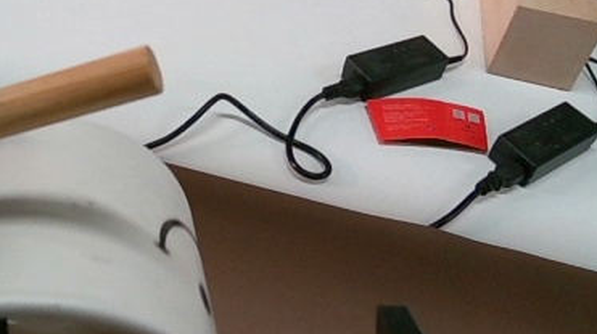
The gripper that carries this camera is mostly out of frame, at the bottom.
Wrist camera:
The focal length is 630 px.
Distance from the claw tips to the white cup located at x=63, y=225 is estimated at 5.1 cm.
